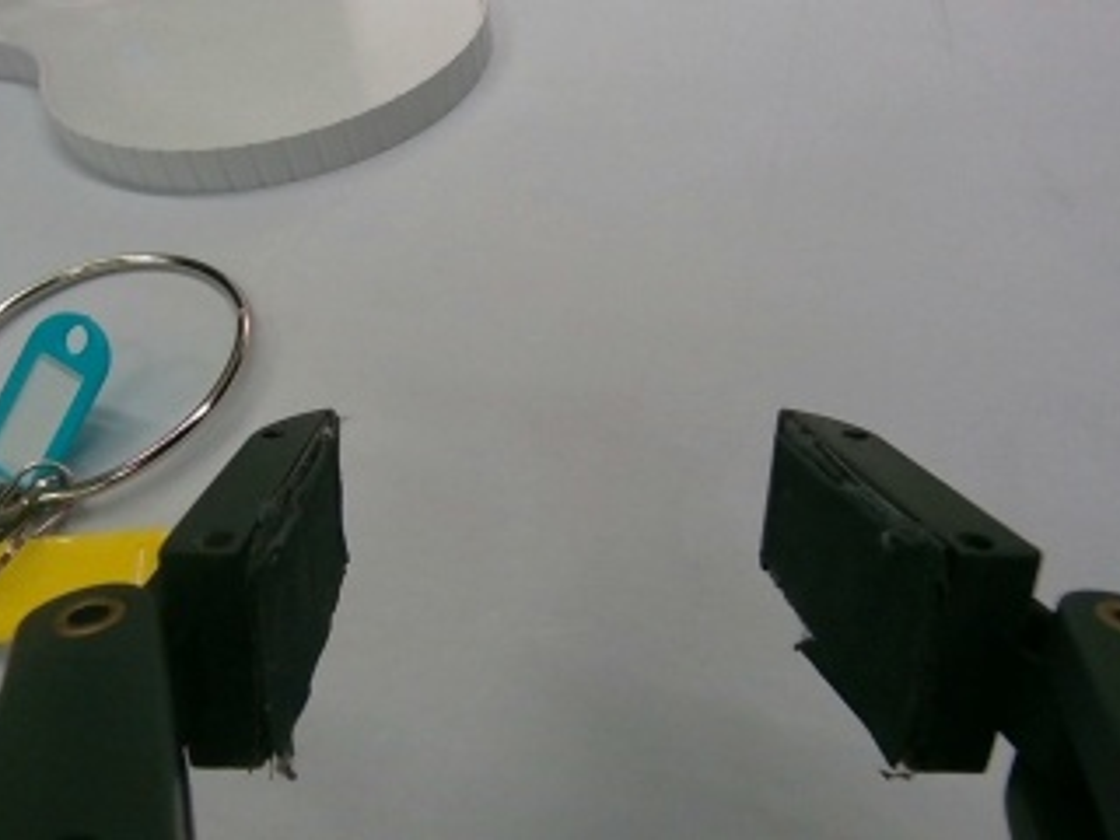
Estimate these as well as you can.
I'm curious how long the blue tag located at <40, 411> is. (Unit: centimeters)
4.3 centimetres.
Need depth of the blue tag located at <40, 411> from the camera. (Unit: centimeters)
17.8 centimetres.
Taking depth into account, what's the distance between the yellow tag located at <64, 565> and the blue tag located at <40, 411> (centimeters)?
4.1 centimetres.
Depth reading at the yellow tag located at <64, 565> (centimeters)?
15.9 centimetres.
